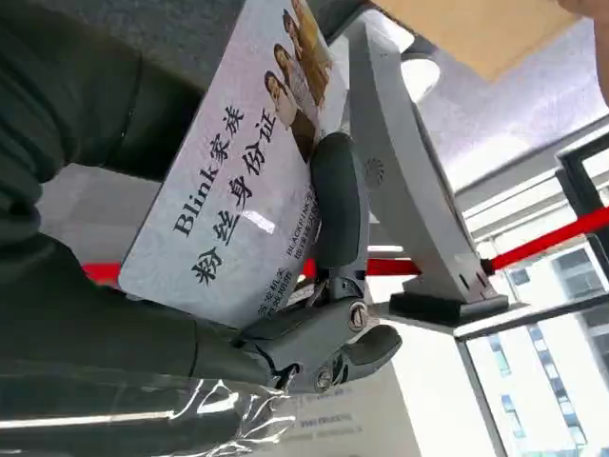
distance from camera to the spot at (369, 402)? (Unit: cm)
315.7 cm

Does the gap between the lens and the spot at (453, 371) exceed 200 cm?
Yes

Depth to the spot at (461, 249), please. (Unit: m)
1.230 m

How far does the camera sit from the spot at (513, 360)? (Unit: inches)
141.1 in

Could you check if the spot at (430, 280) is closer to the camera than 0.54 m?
No

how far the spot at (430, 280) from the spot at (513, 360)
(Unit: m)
3.063 m

